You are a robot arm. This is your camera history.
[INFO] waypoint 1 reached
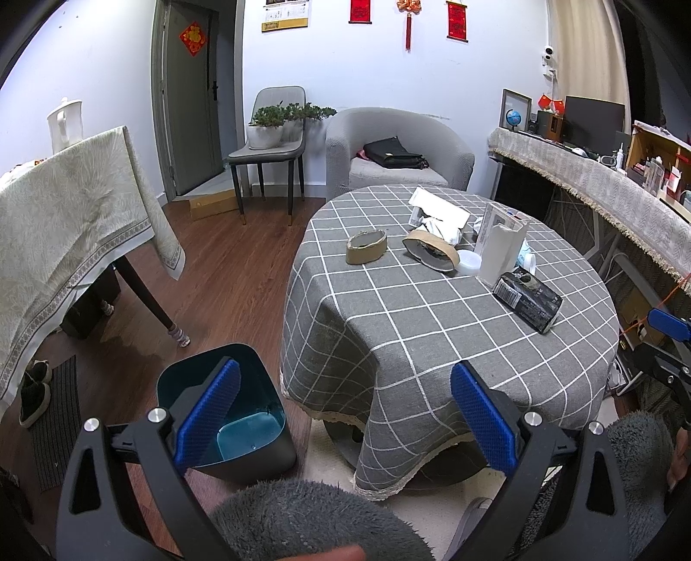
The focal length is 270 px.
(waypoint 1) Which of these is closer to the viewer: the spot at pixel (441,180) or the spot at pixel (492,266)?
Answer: The spot at pixel (492,266)
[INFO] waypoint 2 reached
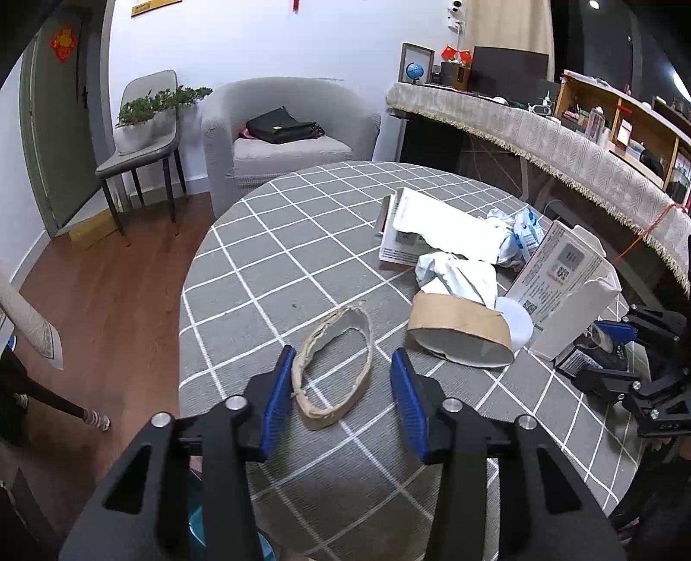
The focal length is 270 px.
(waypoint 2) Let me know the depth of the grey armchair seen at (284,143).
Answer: Approx. 39.1 in
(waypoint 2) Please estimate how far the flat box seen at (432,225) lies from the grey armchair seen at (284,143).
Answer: Approx. 42.0 in
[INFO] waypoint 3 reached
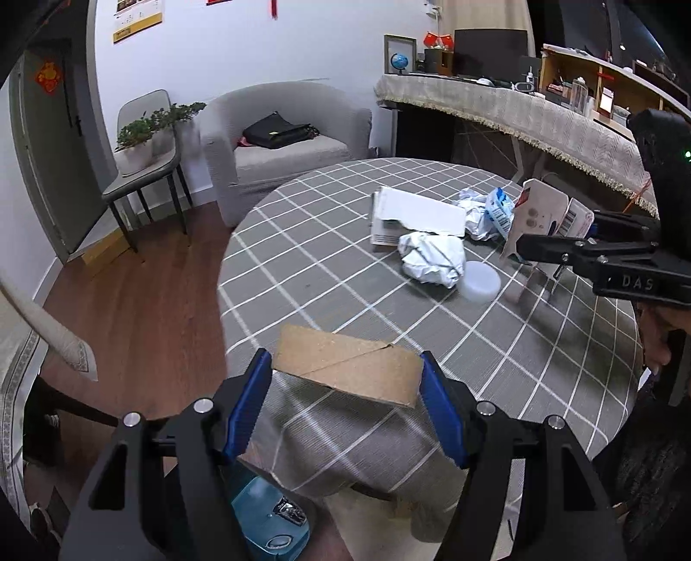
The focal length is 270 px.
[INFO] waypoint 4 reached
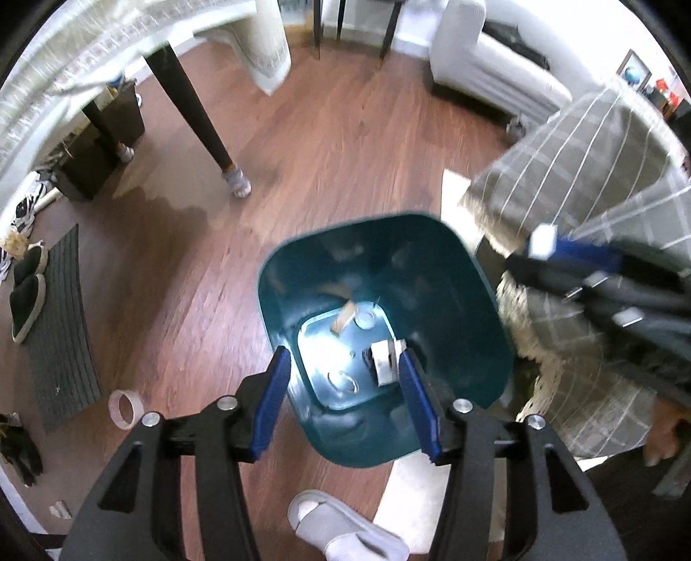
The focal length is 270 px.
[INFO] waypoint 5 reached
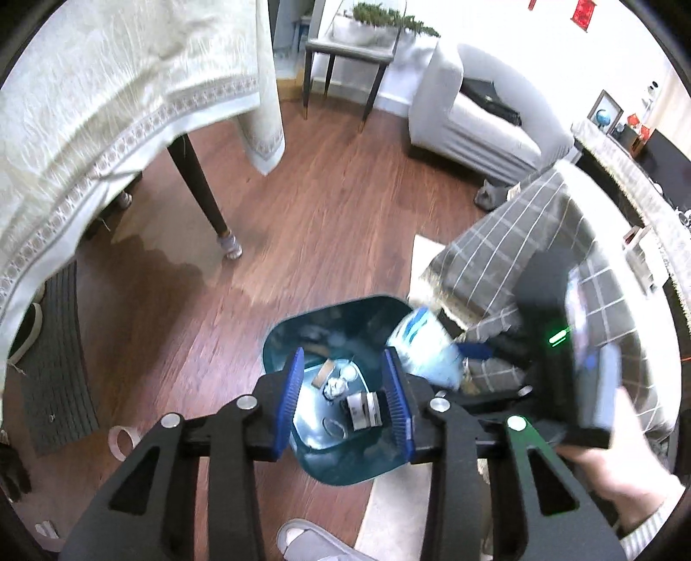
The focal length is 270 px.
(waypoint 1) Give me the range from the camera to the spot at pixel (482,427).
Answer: Approx. 3.0 in
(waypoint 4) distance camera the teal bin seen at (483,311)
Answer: Approx. 10.4 in
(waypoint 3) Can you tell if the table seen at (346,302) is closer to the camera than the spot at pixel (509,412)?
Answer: No
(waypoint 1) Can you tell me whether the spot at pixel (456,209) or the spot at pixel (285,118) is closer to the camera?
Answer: The spot at pixel (456,209)
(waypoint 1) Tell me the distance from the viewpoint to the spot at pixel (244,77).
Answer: Approx. 51.2 in
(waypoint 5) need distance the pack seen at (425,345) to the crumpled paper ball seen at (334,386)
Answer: Approx. 15.3 in
